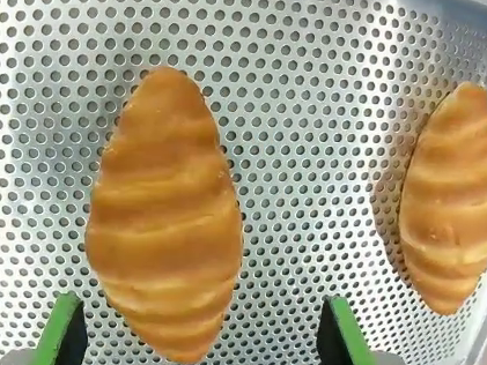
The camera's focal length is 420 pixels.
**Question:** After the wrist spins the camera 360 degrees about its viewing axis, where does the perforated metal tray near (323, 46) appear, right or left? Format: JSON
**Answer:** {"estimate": "right"}

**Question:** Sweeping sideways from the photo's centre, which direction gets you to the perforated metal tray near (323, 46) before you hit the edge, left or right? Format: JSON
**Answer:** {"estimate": "right"}

